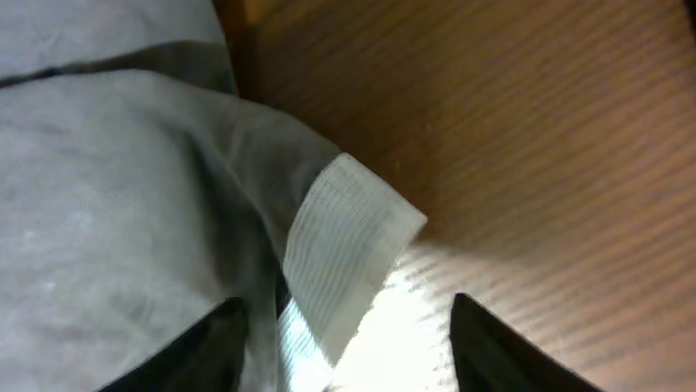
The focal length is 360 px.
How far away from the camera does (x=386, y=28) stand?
106 mm

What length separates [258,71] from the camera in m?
0.113

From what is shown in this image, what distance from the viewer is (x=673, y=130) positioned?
103 millimetres

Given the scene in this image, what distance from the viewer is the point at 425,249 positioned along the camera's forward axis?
119 mm

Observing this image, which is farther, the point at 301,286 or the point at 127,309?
the point at 127,309

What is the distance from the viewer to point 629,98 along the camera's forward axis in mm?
103

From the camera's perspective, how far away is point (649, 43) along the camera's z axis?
0.325 ft

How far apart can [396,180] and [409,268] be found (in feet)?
0.101

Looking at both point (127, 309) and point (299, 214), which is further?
point (127, 309)

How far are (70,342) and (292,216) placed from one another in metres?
0.099

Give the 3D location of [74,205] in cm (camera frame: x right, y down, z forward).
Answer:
(-8.9, 0.3, 11.4)

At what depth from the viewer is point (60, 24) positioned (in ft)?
0.347

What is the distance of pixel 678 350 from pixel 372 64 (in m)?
0.135

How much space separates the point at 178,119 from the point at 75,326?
8.4 cm

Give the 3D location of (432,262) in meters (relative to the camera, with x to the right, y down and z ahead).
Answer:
(0.028, 0.022, 0.120)

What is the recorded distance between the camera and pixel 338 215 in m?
0.086

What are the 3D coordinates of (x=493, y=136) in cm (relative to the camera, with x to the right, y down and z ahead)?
(4.4, -1.8, 10.9)

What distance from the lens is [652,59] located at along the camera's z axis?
0.328 ft

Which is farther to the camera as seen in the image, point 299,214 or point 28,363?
point 28,363

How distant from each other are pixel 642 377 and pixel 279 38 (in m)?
0.163

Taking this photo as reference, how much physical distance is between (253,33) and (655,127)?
12.3cm
